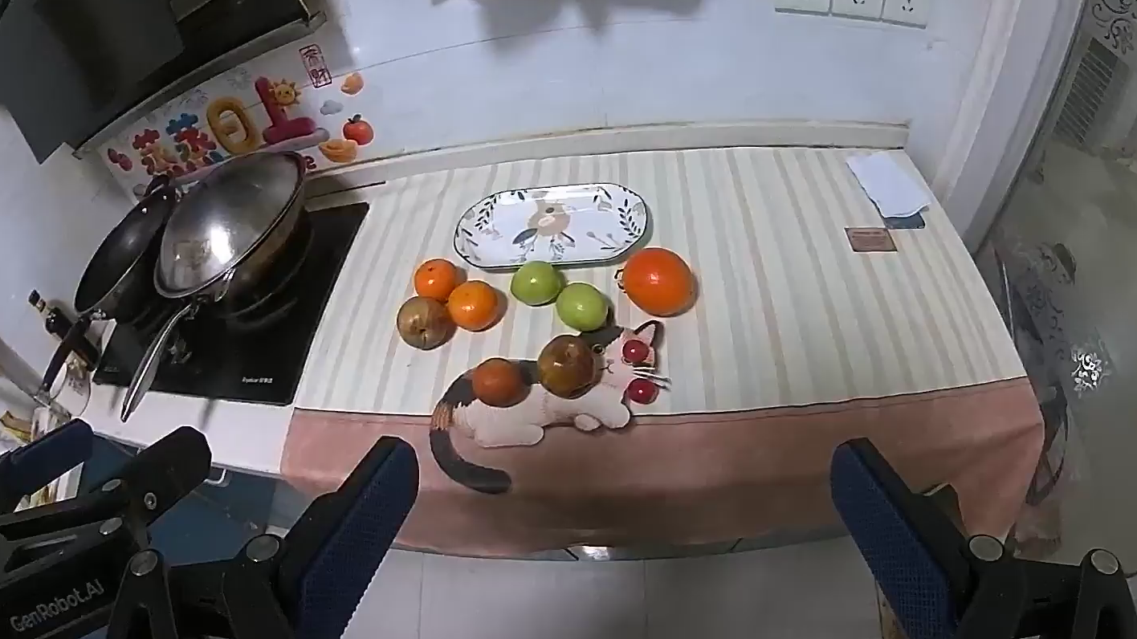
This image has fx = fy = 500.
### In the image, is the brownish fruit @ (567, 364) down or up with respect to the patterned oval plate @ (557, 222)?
down

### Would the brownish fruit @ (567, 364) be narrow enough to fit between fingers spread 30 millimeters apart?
no

